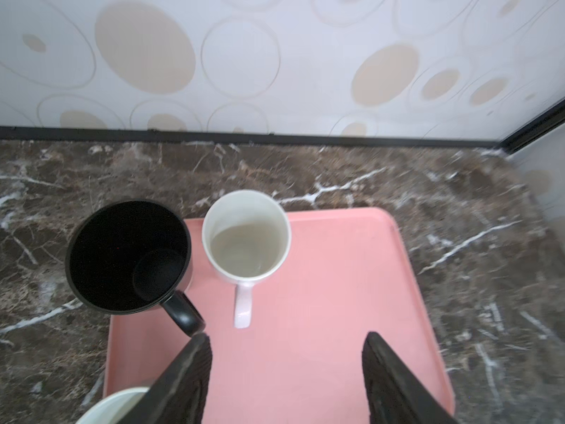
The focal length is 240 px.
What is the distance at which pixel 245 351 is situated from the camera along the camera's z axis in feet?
0.886

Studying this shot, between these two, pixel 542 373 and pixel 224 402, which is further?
pixel 542 373

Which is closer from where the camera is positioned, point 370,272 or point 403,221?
point 370,272

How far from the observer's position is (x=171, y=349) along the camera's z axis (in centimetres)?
25.5

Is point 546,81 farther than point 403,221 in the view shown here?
Yes

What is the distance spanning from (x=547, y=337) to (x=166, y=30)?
26.58 inches

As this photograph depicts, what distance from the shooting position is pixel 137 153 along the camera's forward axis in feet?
1.105

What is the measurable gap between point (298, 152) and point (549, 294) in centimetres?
49.3

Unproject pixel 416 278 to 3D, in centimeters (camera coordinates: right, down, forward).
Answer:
(20.3, 9.5, 35.8)

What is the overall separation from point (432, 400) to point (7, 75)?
0.467 m

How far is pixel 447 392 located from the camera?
0.292 meters

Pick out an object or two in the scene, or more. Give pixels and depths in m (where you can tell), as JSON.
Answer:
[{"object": "pink tray", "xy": [316, 293], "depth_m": 0.312}, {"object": "upright black mug", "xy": [129, 257], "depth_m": 0.256}, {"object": "pale pink mug", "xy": [247, 239]}]

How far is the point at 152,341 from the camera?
0.834 ft

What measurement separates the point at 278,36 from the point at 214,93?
11.6cm

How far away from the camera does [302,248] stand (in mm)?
332

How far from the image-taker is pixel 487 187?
0.476 meters

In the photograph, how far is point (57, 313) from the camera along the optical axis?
249 mm

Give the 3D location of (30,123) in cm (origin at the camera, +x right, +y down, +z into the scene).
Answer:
(-35.2, -11.6, 33.5)
